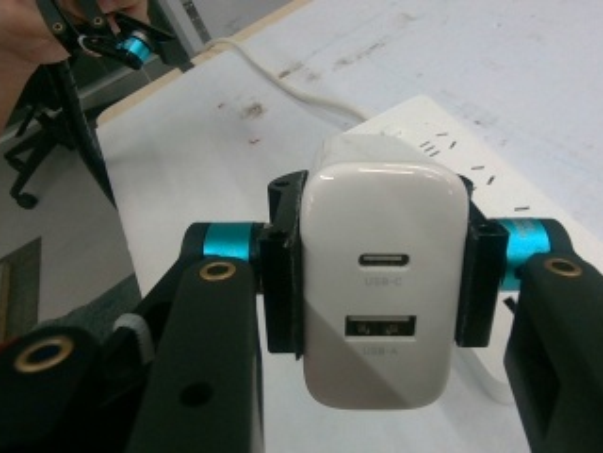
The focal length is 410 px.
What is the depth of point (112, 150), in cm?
47.8
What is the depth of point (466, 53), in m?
0.391
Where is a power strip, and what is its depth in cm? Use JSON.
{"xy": [417, 121], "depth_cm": 30.4}
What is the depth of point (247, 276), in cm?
7.6
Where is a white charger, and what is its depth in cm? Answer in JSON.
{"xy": [385, 202], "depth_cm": 8.5}
